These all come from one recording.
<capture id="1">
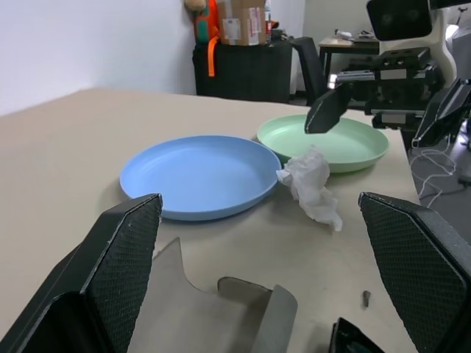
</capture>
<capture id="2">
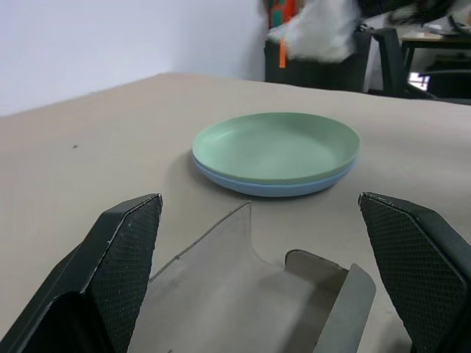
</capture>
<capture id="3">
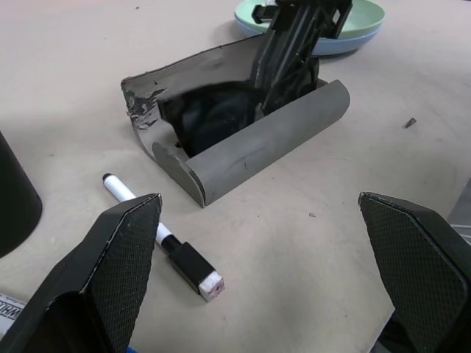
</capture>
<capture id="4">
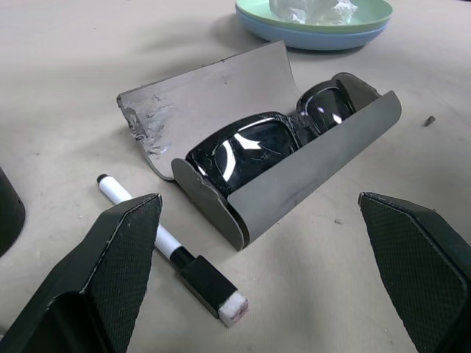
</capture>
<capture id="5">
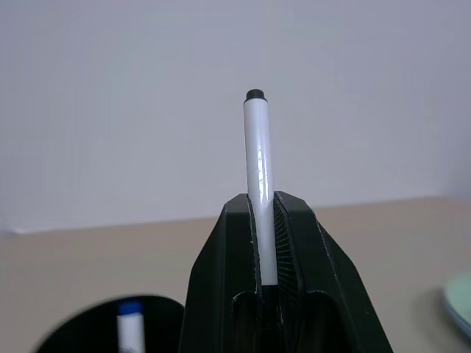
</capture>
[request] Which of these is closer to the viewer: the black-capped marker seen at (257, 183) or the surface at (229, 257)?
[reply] The closer one is the surface at (229, 257).
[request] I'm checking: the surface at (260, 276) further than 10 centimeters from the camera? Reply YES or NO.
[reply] NO
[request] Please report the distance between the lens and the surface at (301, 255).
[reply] 6.2 centimeters from the camera.
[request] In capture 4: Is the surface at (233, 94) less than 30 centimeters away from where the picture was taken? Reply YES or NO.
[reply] YES
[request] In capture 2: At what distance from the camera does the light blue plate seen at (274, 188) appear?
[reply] Roughly 27.0 centimeters.
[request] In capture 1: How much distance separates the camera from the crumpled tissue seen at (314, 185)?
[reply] The camera is 29.7 centimeters from the crumpled tissue seen at (314, 185).
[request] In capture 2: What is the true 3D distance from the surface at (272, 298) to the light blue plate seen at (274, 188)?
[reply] Close to 10.5 centimeters.
